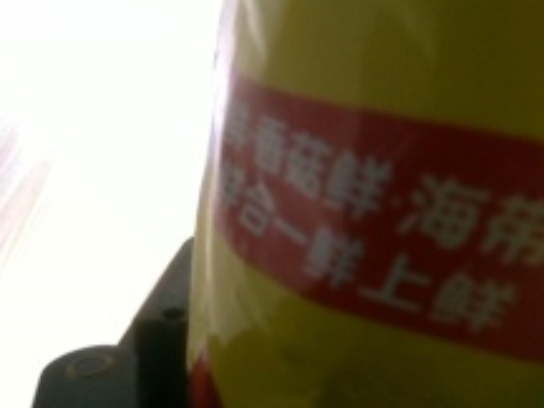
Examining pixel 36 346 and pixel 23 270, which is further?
pixel 36 346

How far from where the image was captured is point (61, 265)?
318 millimetres

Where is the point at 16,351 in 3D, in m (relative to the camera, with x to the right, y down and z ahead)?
(-0.141, 0.082, 0.313)

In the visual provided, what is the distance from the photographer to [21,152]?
0.243 m

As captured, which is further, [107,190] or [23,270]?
[107,190]

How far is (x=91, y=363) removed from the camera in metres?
0.074

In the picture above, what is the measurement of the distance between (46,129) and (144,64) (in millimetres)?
72

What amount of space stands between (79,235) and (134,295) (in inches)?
5.38

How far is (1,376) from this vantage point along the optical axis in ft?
1.015

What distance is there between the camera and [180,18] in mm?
314

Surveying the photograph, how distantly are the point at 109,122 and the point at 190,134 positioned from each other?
0.349ft

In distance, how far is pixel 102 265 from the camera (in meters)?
0.366

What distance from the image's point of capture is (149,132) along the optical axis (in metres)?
0.342

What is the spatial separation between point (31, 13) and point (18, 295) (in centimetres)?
14.7

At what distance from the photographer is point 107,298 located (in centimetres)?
39.8

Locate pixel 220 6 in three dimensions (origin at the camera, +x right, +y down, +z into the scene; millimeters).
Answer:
(-31, -123, 352)

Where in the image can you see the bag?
(439, 180)
